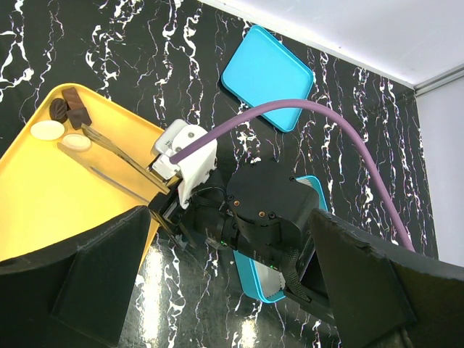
the chocolate seen at (59, 106) side relative to gripper (left/right): Left
gripper lateral delta to the yellow tray seen at (52, 199): 246 millimeters left
the yellow tray seen at (52, 199) forward separation from fingertips along the gripper's axis: 141 millimeters
